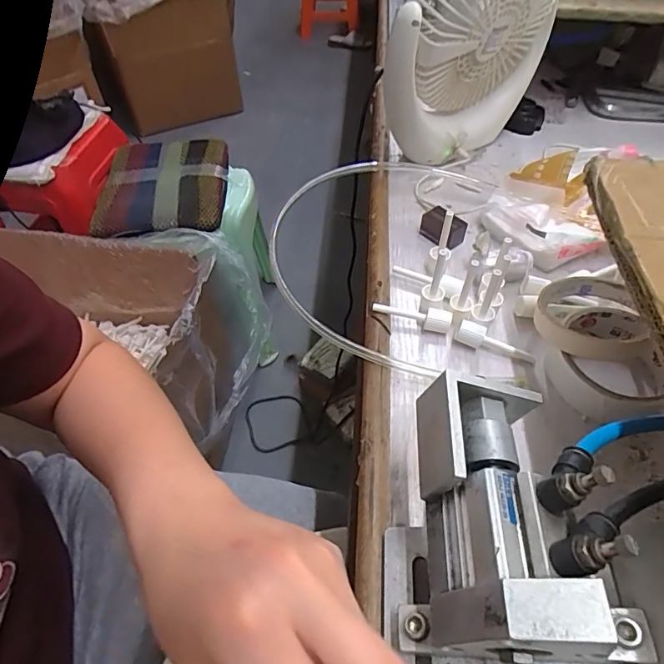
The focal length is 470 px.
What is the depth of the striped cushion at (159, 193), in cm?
96.6
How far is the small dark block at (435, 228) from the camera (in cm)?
46.0
